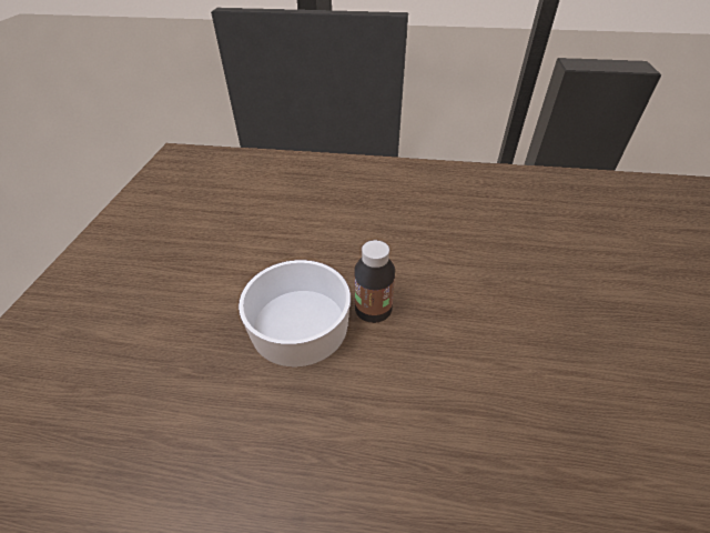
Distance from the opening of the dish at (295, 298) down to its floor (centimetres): 5 cm
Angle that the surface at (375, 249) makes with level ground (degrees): 0°
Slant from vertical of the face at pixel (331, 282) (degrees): 4°
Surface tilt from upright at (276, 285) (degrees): 5°
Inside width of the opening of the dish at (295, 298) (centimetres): 12 cm
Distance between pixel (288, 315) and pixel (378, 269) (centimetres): 14 cm
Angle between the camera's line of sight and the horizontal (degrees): 44°
